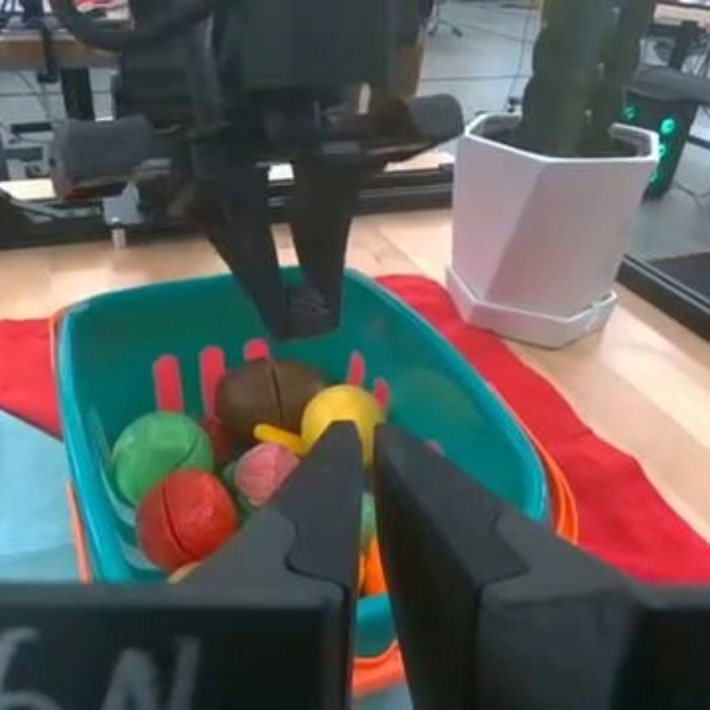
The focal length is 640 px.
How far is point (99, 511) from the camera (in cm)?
20.0
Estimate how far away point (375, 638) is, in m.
0.18
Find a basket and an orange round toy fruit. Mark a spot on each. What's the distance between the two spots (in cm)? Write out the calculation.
Basket: pixel (142, 357), depth ≈ 35.2 cm
Orange round toy fruit: pixel (186, 513), depth ≈ 26.9 cm
Difference across the image ≈ 7.6 cm
Depth difference = 35.2 − 26.9 = 8.3 cm
Straight-line distance = √(difference across the image² + depth difference²) = √(7.6² + 8.3²) = 11.3 cm
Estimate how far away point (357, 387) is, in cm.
35.6
